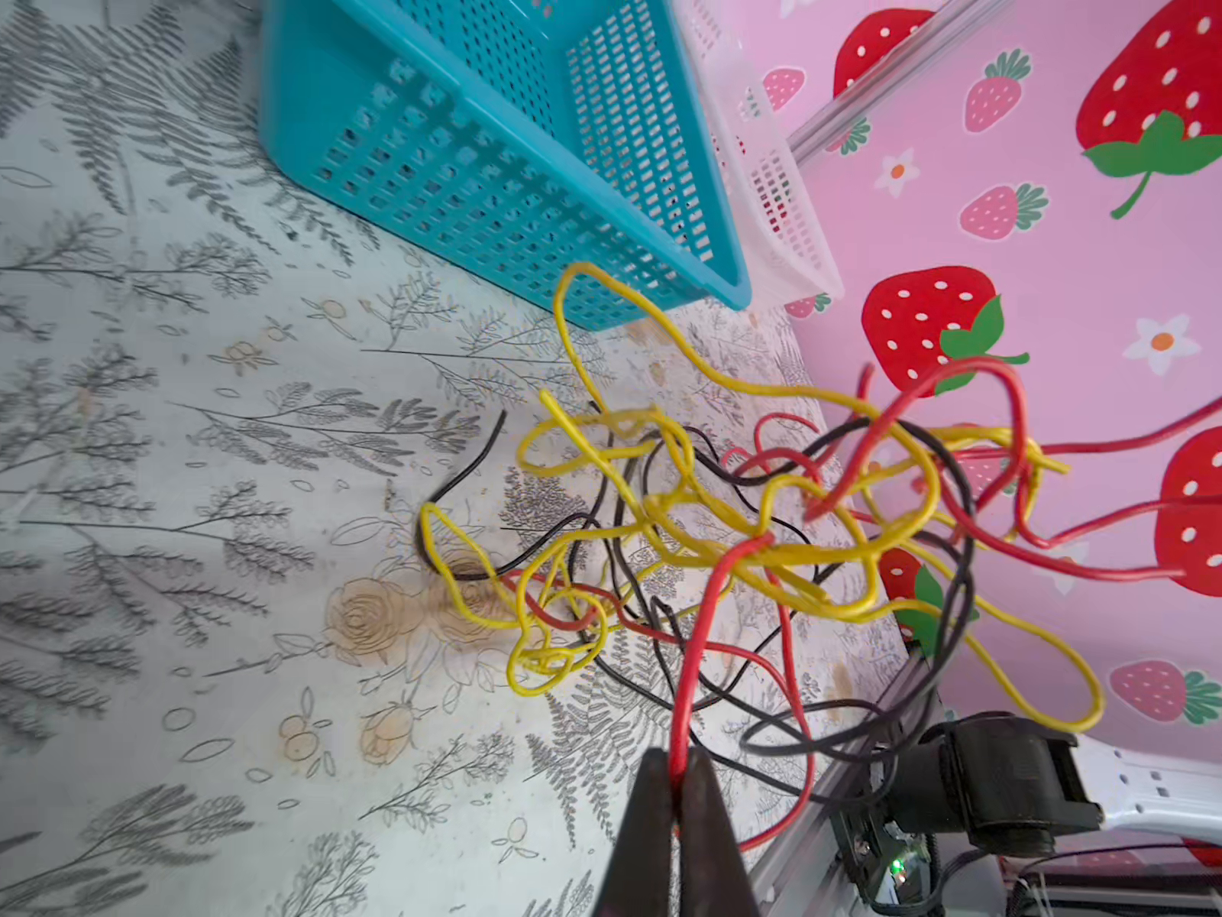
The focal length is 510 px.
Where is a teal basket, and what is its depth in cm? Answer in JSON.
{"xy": [496, 125], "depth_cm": 17.3}
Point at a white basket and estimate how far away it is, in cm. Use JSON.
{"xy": [787, 253], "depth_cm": 43.5}
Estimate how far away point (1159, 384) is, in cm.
58.0
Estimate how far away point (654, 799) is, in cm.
7.6
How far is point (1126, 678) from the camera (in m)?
0.600
